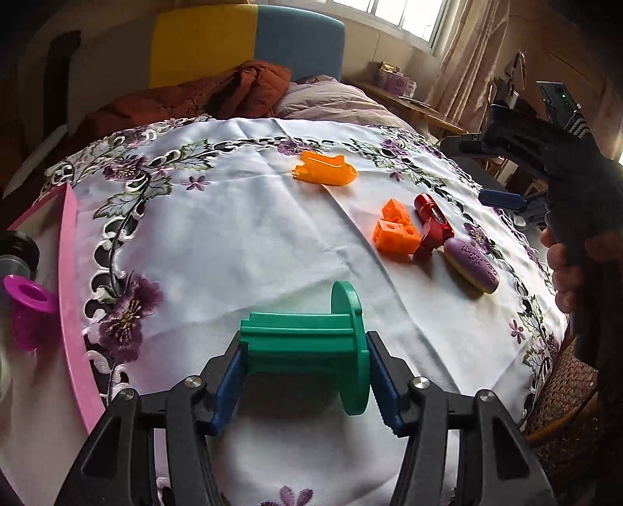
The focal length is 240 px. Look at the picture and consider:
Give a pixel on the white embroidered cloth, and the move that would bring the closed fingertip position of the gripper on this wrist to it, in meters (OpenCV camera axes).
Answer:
(233, 241), offset (-0.056, -0.058, 0.045)

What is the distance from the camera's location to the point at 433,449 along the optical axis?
4.2 centimetres

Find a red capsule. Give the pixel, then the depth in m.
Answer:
(431, 207), 0.243 m

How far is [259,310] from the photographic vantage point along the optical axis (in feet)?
0.480

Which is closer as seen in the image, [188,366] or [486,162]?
[188,366]

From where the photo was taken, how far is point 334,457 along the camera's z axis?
0.099m

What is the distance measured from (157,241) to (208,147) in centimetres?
17.1

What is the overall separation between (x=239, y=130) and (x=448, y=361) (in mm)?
385

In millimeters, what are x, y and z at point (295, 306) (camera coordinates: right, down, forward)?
(-7, 22, 154)

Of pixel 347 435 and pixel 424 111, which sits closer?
pixel 347 435

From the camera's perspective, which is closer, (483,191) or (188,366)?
(188,366)

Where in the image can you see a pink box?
(68,303)

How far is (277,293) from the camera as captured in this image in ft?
0.514

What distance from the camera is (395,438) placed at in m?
0.109

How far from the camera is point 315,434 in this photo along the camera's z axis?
4.19 inches

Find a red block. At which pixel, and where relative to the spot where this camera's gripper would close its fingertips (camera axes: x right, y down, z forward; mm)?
(432, 236), offset (116, -67, 66)

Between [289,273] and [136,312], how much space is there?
0.111 m

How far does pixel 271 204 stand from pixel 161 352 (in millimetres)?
155

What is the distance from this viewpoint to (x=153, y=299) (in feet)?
0.434

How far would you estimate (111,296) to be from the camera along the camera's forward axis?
0.131 m

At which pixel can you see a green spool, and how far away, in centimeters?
(312, 346), 10.1 centimeters

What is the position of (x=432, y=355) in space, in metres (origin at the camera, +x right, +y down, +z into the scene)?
(0.091, 0.060, 0.148)
